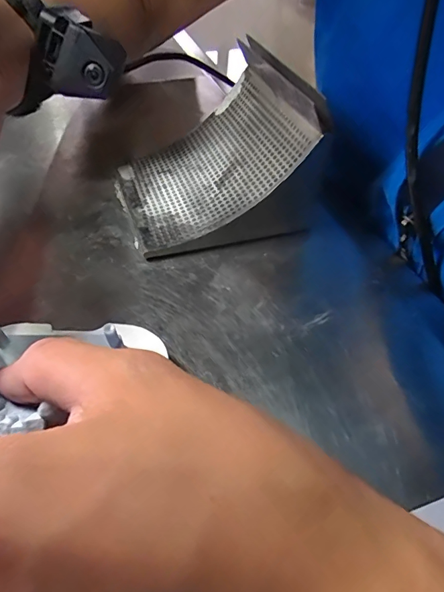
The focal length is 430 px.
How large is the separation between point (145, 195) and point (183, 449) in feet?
0.633

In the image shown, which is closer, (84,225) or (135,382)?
(135,382)

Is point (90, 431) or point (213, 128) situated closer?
point (90, 431)

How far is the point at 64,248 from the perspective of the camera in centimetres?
23.1

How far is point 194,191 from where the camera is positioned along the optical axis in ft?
0.815

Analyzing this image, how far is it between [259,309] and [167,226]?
7.2 centimetres

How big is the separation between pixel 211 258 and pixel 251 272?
23 mm

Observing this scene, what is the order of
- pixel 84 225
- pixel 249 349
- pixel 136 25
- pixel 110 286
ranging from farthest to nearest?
1. pixel 136 25
2. pixel 84 225
3. pixel 110 286
4. pixel 249 349

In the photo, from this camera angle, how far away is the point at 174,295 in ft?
0.693

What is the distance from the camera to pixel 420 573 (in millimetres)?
83

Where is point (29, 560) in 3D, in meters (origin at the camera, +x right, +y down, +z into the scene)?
(-0.031, 0.043, 0.069)

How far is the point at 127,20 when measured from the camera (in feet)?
1.077

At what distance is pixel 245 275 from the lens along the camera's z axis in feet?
0.730

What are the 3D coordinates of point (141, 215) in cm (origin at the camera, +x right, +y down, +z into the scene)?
(-4.6, -4.5, 24.2)

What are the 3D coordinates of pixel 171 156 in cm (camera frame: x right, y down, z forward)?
(-3.3, -9.0, 27.6)

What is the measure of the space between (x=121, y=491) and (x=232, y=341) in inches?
4.60

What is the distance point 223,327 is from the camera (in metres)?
0.198

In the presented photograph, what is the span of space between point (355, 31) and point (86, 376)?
0.252 meters

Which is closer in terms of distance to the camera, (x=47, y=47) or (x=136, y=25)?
(x=47, y=47)

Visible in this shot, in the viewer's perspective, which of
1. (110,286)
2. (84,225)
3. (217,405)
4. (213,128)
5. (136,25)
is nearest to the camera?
(217,405)

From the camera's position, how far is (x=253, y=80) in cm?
25.9

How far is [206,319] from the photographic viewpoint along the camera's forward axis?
200mm

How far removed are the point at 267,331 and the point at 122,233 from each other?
0.335 ft
